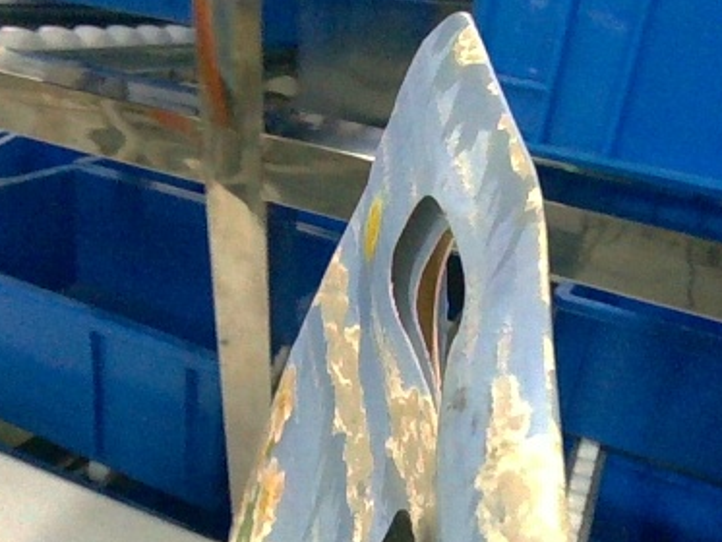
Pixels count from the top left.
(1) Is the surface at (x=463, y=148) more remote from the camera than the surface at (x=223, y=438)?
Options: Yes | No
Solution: No
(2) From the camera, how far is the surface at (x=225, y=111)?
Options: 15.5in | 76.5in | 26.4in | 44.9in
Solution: 15.5in
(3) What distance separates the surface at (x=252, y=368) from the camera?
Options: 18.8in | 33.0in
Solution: 18.8in
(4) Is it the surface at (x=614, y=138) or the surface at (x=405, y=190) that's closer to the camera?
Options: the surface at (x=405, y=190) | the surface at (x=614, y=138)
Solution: the surface at (x=405, y=190)
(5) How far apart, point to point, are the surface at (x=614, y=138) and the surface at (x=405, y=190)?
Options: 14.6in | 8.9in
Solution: 8.9in
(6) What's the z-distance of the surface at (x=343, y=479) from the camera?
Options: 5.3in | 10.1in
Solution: 5.3in
